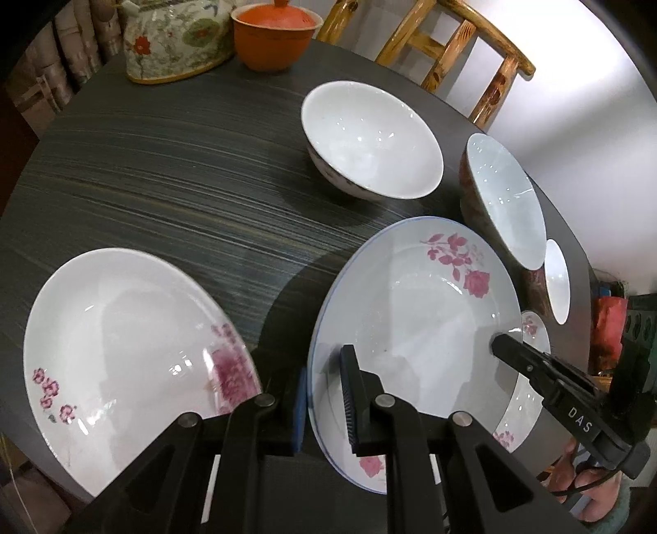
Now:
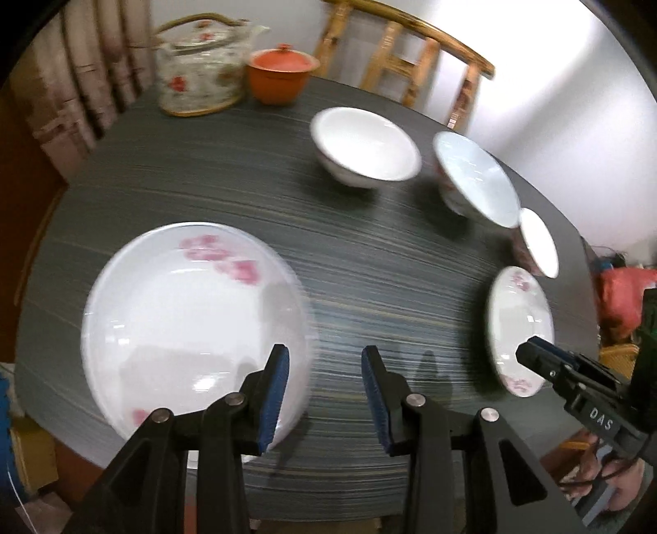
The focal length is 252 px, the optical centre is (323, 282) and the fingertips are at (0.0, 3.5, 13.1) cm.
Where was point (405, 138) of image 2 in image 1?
[427, 133]
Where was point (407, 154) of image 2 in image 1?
[427, 158]
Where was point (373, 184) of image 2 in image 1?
[374, 197]
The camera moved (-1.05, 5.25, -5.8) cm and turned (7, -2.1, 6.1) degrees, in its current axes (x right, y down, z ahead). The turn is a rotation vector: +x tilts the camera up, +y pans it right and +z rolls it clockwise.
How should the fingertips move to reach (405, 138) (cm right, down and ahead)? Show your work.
Match in image 1: (427, 133)
Lens distortion: too large to triangulate
Depth ≈ 23.8 cm
Right of the camera ≈ 9.2 cm
Down from the camera ≈ -16.2 cm
Offset = (right, down, depth) − fingertips = (9.2, -16.2, 23.8) − (0.0, 3.5, 13.1) = (9.2, -19.7, 10.7) cm
Between the fingers? no
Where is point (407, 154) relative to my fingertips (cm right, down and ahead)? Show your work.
Match in image 1: (427, 158)
Lens distortion: too large to triangulate
Depth ≈ 23.5 cm
Right of the camera ≈ 9.0 cm
Down from the camera ≈ -13.8 cm
Offset = (right, down, depth) − fingertips = (9.0, -13.8, 23.5) − (0.0, 3.5, 13.1) = (9.0, -17.3, 10.4) cm
Between the fingers? no
